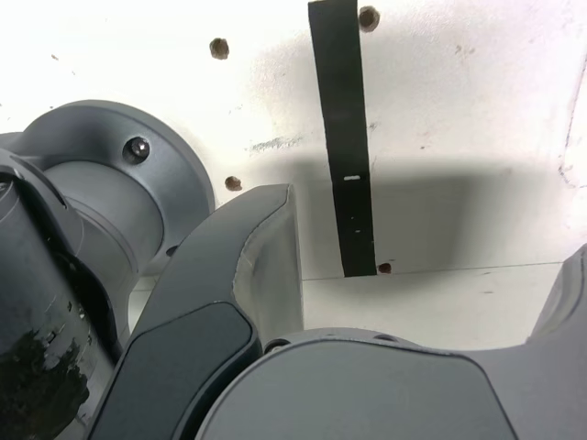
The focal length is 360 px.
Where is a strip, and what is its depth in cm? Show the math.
Location: (347, 148)
Endpoints: (325, 139), (367, 135)
Apparent size = sqrt((367 - 325)**2 + (139 - 135)**2) = 42 px
Real size ~ 2.0 cm
Distance from the camera = focal length * real size / apparent size = 360 * 2.0 / 42 = 17.1 cm
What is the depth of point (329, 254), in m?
0.214
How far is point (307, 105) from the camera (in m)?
0.166
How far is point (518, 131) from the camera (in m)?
0.166
